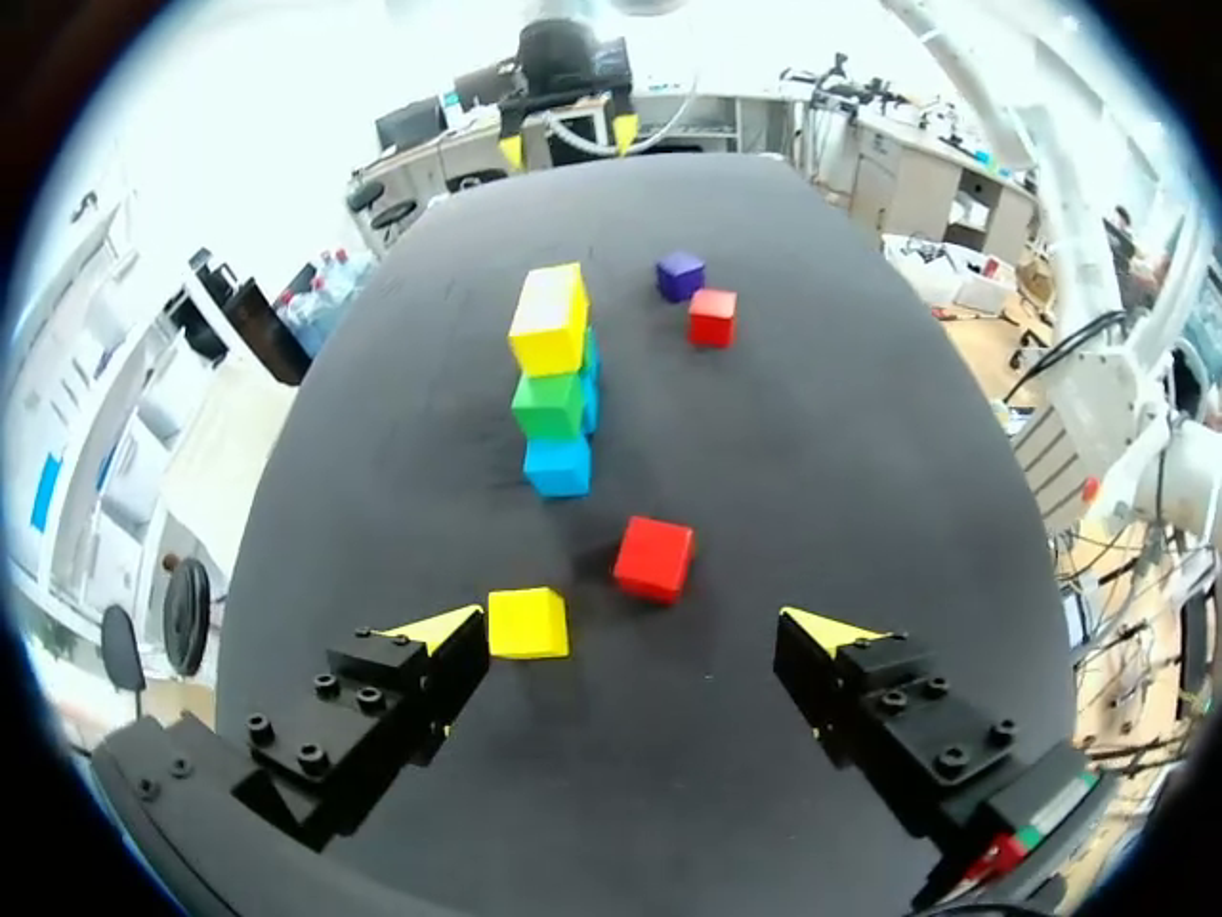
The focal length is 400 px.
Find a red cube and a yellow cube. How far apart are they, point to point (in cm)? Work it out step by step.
Red cube: pixel (655, 549), depth ≈ 18.3 cm
Yellow cube: pixel (527, 629), depth ≈ 16.8 cm
Offset in the image plane ≈ 6.8 cm
Depth offset = 18.3 - 16.8 = 1.5 cm
Straight-line distance = sqrt(offset in the image plane^2 + depth offset^2) = sqrt(6.8^2 + 1.5^2) = 7.0 cm
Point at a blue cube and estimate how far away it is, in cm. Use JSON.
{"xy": [558, 467], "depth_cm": 21.1}
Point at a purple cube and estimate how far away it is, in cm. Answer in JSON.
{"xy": [680, 272], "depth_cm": 29.7}
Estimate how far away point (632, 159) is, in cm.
57.5
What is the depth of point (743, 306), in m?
0.313
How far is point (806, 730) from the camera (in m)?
0.151
